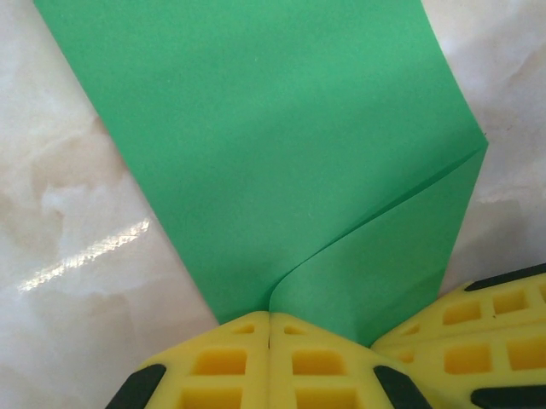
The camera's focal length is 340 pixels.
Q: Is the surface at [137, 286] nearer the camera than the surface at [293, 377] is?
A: No.
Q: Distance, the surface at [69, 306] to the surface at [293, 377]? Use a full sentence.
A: The real-world distance between the surface at [69, 306] and the surface at [293, 377] is approximately 6.0 cm.
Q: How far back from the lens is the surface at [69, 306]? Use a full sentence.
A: The surface at [69, 306] sits 8.4 cm from the camera.
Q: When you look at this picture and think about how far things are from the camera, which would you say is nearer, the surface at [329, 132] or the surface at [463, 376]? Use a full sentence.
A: Between the surface at [329, 132] and the surface at [463, 376], the one that comes first in depth is the surface at [463, 376].
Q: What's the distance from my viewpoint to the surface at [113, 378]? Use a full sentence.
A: In this image, the depth of the surface at [113, 378] is roughly 8.8 cm.
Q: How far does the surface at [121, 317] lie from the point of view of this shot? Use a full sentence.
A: The surface at [121, 317] lies at roughly 8.7 cm from the camera.
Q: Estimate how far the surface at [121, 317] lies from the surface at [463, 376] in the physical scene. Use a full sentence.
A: The surface at [121, 317] lies at a distance from the surface at [463, 376] of about 8.1 cm.
